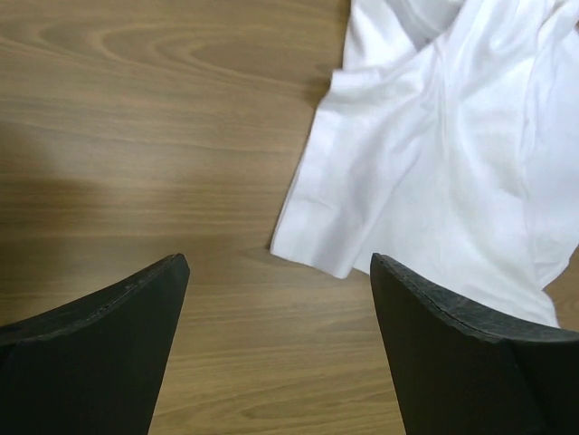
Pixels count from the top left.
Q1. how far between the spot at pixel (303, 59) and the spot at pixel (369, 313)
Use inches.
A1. The actual distance between the spot at pixel (303, 59) and the spot at pixel (369, 313) is close to 8.6 inches.

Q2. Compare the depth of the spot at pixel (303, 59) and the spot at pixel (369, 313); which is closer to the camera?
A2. Depth-wise, of the spot at pixel (303, 59) and the spot at pixel (369, 313), the nearer is the spot at pixel (303, 59).

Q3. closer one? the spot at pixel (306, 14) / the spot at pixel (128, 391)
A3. In this photo, of the spot at pixel (306, 14) and the spot at pixel (128, 391), the one closer to the camera is the spot at pixel (128, 391).

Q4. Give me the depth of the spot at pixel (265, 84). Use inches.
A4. The photo places the spot at pixel (265, 84) at a depth of 10.5 inches.

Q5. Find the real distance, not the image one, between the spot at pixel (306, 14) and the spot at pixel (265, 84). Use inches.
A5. The spot at pixel (306, 14) and the spot at pixel (265, 84) sit about 2.5 inches from each other.

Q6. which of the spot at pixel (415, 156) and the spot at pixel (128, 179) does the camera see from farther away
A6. Of the spot at pixel (415, 156) and the spot at pixel (128, 179), the camera is farther from the spot at pixel (415, 156).

